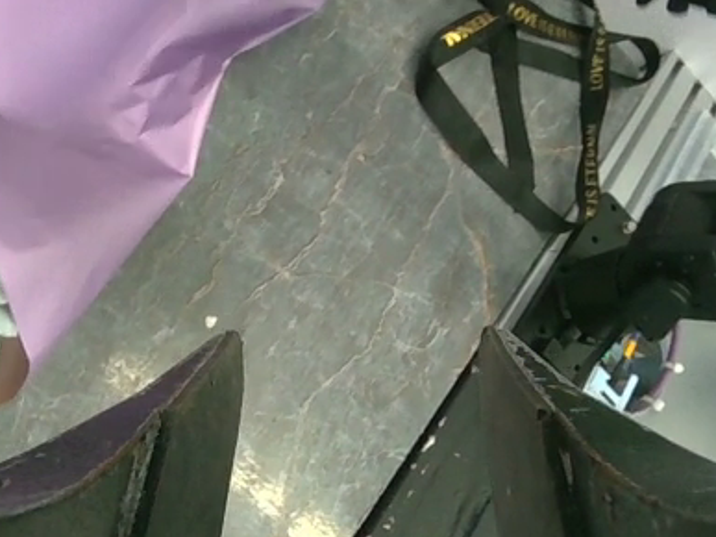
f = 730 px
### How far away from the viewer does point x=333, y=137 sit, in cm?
49.2 centimetres or so.

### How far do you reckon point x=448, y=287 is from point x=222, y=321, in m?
Roughly 0.167 metres in a straight line.

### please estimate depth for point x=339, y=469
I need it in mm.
439 millimetres or so.

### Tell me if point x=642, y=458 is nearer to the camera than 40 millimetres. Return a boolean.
False

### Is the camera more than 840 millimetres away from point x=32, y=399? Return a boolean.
False

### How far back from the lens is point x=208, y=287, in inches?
It's about 16.7 inches away.

